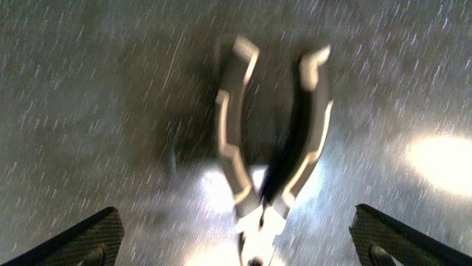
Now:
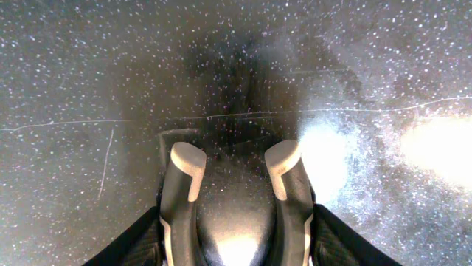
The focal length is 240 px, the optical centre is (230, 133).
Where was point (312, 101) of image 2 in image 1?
[327, 24]
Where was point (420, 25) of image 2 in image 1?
out of view
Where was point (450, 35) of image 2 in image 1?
out of view
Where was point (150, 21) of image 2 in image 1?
out of view
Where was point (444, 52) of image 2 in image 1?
out of view
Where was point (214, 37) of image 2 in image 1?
out of view
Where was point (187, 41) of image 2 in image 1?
out of view
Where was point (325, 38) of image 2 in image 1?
out of view
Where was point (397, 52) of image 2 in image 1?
out of view
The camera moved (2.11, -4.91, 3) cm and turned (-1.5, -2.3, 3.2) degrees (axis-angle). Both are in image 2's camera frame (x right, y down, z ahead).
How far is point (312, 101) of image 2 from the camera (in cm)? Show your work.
In image 1: (327, 24)
Lens distortion: small
Corrected for the turn = (327, 24) rotated by (1.5, 2.3, -3.2) degrees = (333, 9)
Parallax in y = 9 - 101 = -92 px
Pixels from centre = 9 - 133 = -124 px
Depth = (focal length * move down - pixels from centre * move ahead) / parallax = (240 * (-4.91) - (-124) * 3) / (-92) = (-1178.4 - (-372)) / (-92) = -806.4 / (-92) = 8.8 cm
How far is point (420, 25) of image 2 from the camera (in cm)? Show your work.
In image 1: out of view, so can't triangulate
Depth ~ 8.0 cm
